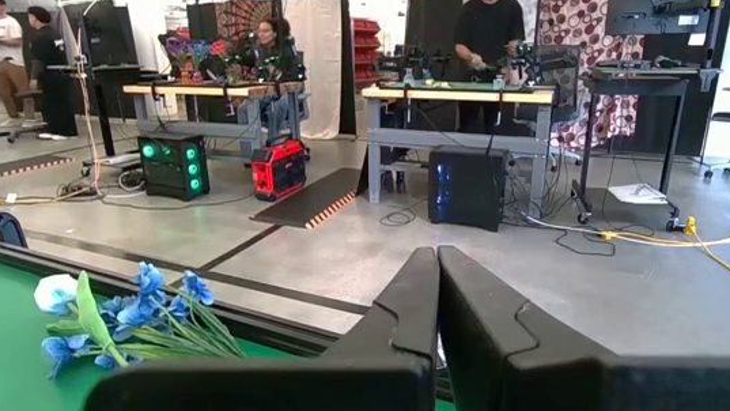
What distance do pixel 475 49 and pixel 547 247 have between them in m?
1.43

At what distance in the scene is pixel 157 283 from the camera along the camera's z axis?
411 millimetres

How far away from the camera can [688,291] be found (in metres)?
1.98

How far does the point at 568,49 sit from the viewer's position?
111.69 inches

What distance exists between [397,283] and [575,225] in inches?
116.72

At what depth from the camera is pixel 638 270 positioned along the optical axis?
7.177ft

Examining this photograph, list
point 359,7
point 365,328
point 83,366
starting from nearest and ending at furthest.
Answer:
point 365,328, point 83,366, point 359,7

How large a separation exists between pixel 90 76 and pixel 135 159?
2.426ft

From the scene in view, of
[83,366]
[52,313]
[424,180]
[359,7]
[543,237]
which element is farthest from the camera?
[359,7]

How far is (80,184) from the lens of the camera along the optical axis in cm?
368.5

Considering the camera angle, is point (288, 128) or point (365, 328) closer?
point (365, 328)

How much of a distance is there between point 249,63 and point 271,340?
11.024 feet

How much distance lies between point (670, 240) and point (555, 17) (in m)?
2.51

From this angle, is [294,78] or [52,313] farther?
[294,78]

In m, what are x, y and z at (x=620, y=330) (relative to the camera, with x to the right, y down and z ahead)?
(1.041, 0.506, 1.747)

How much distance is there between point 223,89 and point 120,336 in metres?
3.05

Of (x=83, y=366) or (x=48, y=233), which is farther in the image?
(x=48, y=233)

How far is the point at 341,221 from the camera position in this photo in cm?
291.2

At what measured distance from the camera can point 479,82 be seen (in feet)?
9.43

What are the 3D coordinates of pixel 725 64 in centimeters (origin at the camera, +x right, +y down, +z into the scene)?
(291.5, -113.6, 337.6)

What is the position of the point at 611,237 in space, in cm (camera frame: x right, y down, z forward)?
(146.6, 19.1, 255.3)

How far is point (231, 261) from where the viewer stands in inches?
95.25

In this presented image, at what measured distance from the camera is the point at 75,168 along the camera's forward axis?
4278 mm
